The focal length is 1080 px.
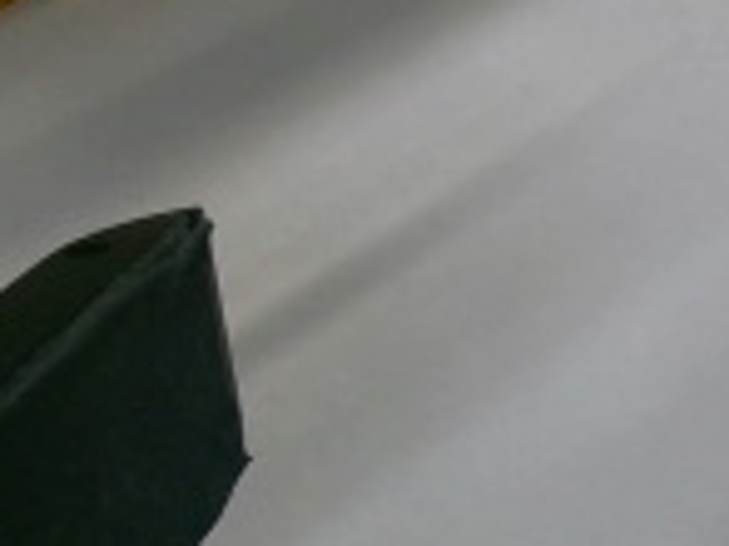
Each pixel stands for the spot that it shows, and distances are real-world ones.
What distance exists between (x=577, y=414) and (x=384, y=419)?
34 mm

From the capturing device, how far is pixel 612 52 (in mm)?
232

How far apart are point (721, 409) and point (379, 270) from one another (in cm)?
7.0

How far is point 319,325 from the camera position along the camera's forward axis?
207mm

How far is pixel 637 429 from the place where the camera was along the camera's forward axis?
0.18m

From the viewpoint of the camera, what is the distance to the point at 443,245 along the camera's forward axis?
0.21 meters

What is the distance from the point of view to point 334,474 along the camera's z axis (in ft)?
0.62

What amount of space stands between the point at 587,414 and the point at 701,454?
21 millimetres

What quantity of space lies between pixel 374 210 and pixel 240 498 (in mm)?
63

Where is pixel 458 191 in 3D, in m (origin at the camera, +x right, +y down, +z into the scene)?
(0.019, -0.016, 0.218)

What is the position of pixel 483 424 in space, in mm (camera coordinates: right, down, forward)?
(21, 27, 189)

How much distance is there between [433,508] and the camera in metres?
0.18

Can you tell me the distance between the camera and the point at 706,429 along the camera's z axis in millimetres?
180

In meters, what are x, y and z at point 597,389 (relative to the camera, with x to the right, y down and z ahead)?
(0.042, 0.021, 0.188)

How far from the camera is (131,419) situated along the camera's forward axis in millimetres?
88

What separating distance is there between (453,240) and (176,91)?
7.3cm

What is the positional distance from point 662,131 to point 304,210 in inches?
2.91

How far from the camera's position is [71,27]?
26.2cm
